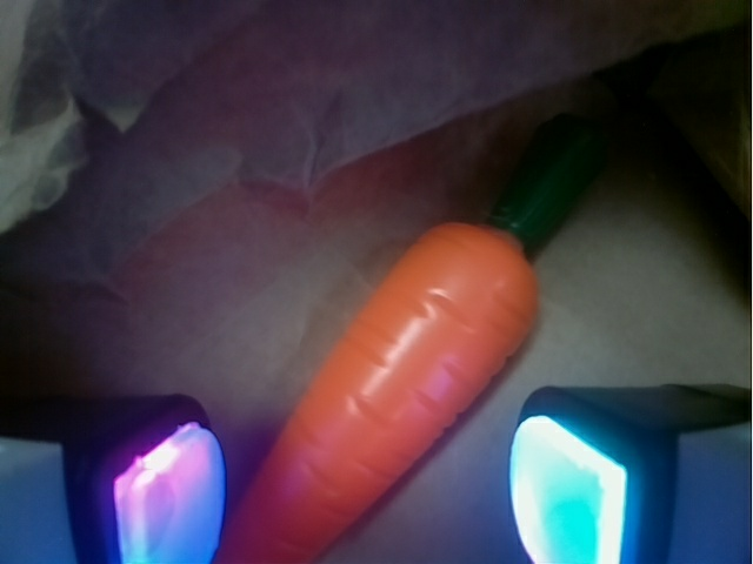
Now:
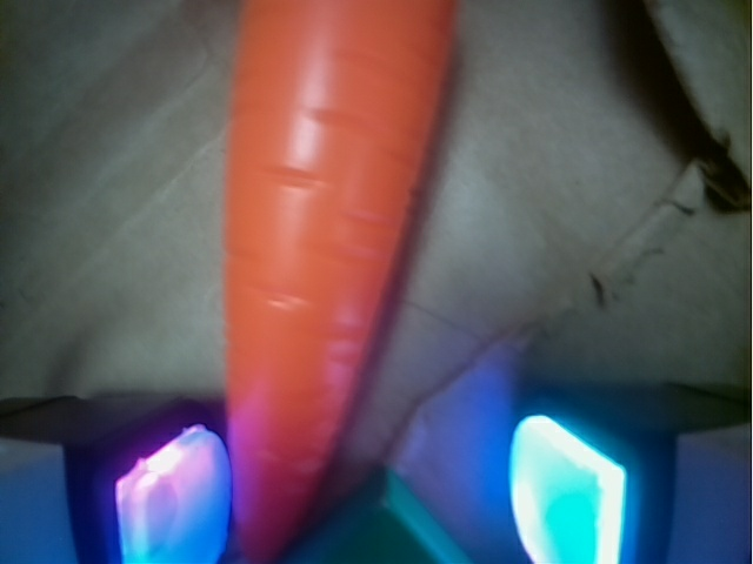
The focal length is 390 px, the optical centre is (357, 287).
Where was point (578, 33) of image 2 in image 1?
[672, 278]
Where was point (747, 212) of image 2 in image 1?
out of view
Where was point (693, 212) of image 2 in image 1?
out of view
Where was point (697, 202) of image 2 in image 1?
out of view
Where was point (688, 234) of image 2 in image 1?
out of view
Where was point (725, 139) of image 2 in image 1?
out of view
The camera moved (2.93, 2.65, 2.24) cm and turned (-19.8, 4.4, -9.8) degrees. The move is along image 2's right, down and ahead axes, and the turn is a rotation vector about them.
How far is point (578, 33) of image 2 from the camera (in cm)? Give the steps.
Same point in image 1: (672, 278)
Lens distortion: too large to triangulate
Depth by eye: about 6.7 cm
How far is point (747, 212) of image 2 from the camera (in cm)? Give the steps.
Same point in image 1: out of view, so can't triangulate
Depth by eye: about 6.0 cm
